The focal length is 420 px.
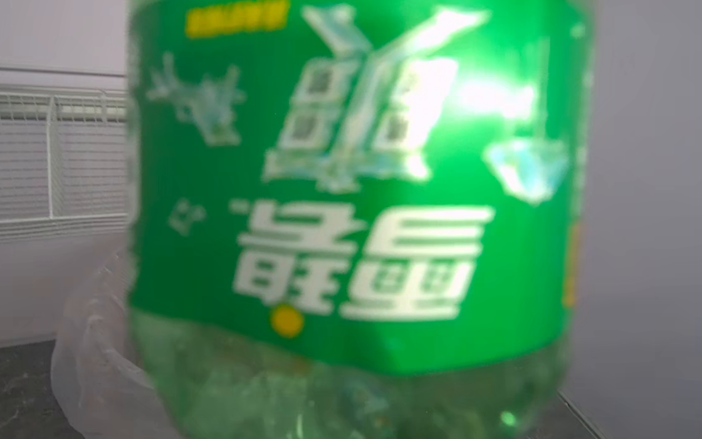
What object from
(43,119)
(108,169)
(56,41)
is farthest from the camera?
(108,169)

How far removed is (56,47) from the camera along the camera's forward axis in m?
0.50

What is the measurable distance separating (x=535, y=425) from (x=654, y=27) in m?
0.66

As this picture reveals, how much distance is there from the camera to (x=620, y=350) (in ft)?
2.61

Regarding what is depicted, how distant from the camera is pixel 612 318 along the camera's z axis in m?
0.81

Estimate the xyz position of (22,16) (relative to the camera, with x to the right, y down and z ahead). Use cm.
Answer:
(-39.2, -22.6, 46.6)

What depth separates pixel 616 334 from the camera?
79.9cm

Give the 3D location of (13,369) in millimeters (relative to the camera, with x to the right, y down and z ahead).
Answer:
(-520, 214, 616)

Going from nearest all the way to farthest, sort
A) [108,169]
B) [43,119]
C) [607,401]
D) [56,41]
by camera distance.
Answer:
[56,41], [43,119], [108,169], [607,401]

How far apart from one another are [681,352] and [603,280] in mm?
147

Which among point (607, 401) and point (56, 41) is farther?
point (607, 401)

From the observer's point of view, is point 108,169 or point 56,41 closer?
point 56,41

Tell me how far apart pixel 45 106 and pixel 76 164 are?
3.40 inches

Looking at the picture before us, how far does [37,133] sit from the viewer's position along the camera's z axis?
1.757 feet

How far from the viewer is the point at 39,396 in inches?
23.31

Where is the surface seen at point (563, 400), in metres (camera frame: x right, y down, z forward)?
(0.397, 0.318, 0.843)

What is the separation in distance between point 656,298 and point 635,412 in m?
0.19

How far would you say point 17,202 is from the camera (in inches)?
22.16

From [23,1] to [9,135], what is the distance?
0.16 m

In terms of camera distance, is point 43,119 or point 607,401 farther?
point 607,401

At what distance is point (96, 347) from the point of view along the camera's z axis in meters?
0.36

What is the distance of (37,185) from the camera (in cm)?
56.5

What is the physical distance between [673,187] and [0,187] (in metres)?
1.01
